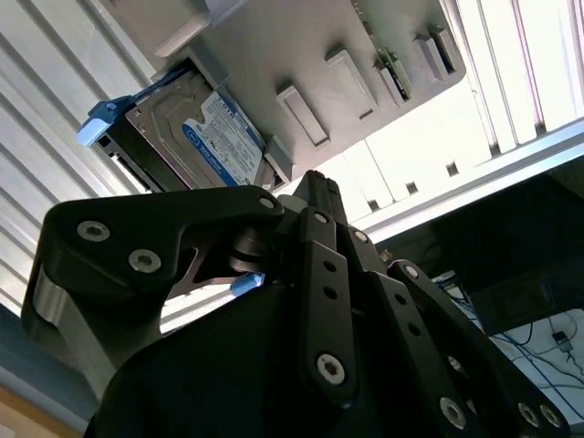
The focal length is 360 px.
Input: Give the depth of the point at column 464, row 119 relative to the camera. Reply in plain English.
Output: Relative to the camera, the point at column 464, row 119 sits at a depth of 0.310 m.
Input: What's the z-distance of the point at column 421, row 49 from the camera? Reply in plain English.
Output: From the lens, the point at column 421, row 49 is about 0.274 m away.
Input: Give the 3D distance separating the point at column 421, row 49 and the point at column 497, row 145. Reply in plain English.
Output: From the point at column 421, row 49 to the point at column 497, row 145 it is 0.117 m.
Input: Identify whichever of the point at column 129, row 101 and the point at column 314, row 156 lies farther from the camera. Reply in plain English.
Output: Of the two, the point at column 129, row 101 and the point at column 314, row 156, the farther is the point at column 314, row 156.
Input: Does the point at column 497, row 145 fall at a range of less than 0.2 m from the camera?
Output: no
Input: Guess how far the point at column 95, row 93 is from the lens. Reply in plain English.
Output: The camera is separated from the point at column 95, row 93 by 0.308 m.
